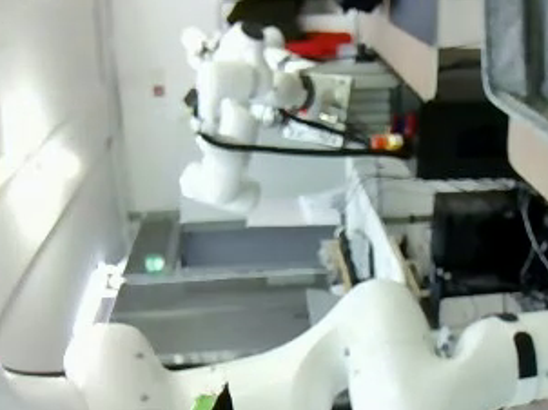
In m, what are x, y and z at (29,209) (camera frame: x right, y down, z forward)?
(-1.374, 0.019, 3.592)

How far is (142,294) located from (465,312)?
2.87 m

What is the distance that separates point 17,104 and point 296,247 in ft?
9.15

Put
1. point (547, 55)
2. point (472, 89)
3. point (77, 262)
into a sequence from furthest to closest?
point (77, 262) > point (472, 89) > point (547, 55)

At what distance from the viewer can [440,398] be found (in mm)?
687

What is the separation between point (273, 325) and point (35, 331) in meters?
1.79

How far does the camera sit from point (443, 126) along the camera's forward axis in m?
1.76

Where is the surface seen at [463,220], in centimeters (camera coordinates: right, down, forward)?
(77.5, 6.2, 266.8)

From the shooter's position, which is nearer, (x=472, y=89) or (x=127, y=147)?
(x=472, y=89)

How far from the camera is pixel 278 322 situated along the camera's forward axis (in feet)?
15.82

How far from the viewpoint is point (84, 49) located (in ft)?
15.96

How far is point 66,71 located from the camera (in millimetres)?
4442

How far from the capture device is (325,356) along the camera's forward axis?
0.74 metres

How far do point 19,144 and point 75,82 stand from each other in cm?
116.1

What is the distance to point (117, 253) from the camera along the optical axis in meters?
5.55

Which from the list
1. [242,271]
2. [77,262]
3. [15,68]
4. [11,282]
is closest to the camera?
[11,282]

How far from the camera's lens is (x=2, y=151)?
329.2 centimetres

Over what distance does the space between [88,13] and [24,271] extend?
238.3 cm

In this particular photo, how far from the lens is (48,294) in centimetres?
386.0

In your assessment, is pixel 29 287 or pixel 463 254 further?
pixel 29 287

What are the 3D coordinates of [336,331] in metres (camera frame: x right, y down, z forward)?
(0.070, 0.144, 0.752)

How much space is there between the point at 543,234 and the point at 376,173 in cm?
78.0
